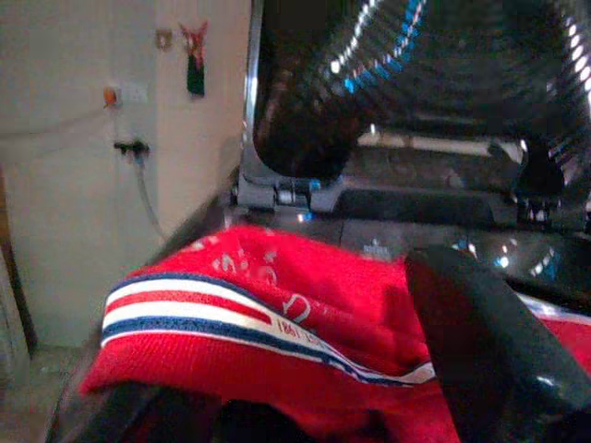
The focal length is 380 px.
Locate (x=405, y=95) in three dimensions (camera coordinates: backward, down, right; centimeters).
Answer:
(-45.0, -15.1, 12.8)

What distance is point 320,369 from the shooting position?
9.8cm

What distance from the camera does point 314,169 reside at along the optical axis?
485 mm

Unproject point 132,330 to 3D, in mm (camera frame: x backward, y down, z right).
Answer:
(-70, 20, -31)

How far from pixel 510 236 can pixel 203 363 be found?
0.535 metres

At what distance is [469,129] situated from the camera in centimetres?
46.7

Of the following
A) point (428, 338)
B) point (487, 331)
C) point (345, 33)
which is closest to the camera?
point (487, 331)

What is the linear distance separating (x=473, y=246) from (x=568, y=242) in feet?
0.393

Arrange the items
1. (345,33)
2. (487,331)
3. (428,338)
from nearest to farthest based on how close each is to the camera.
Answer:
(487,331) → (428,338) → (345,33)

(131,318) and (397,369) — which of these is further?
(397,369)

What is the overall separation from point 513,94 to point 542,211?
0.523 ft

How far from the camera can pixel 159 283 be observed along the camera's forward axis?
0.078 meters

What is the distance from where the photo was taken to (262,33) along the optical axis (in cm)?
45.7

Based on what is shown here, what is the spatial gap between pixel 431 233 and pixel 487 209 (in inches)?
3.06

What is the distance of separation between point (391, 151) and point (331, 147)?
81 millimetres

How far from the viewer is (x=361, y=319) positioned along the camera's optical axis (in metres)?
0.119

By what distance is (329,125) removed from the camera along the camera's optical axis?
457mm

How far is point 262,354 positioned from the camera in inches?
3.13

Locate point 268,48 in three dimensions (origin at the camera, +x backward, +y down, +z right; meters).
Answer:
(-0.457, -0.211, -0.038)

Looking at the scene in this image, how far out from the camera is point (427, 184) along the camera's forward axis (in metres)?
0.496

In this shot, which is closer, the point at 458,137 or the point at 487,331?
the point at 487,331

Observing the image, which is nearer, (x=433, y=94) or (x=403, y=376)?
(x=403, y=376)

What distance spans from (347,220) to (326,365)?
41.8cm
